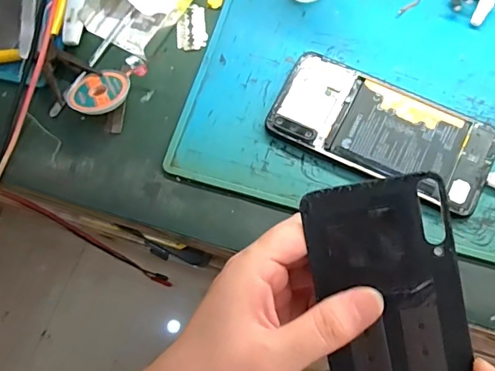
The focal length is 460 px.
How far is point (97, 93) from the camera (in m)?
0.334
